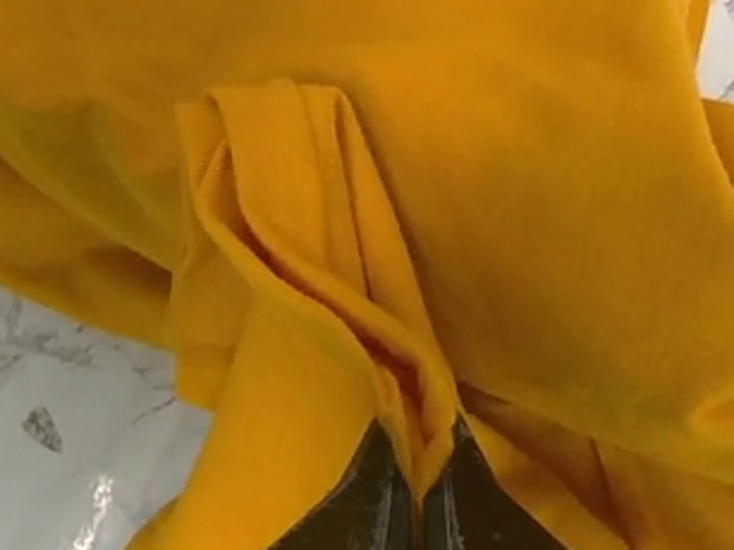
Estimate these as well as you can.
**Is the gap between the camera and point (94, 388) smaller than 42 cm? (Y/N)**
Y.

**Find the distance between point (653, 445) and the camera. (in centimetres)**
13.2

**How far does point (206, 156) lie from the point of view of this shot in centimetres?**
13.6

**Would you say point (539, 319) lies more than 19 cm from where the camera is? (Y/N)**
N.

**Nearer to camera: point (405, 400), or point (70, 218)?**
point (405, 400)

